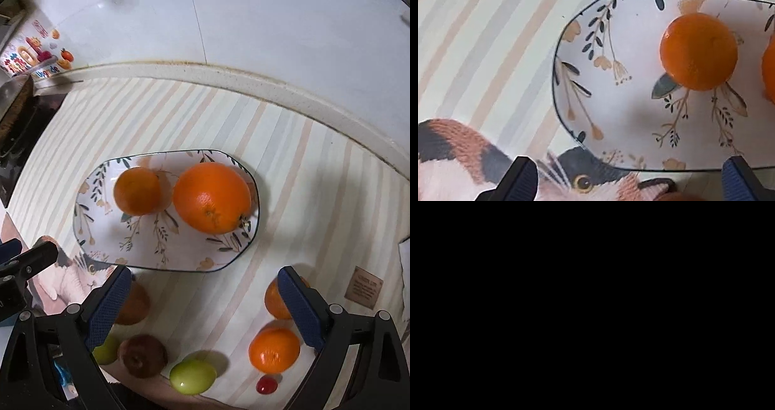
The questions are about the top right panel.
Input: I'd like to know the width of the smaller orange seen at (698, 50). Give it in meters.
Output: Approx. 0.065 meters.
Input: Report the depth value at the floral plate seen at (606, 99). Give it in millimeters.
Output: Approx. 264 millimeters.
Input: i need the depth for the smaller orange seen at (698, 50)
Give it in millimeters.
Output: Approx. 227 millimeters.
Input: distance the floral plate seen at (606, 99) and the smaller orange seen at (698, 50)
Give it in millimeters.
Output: Approx. 91 millimeters.
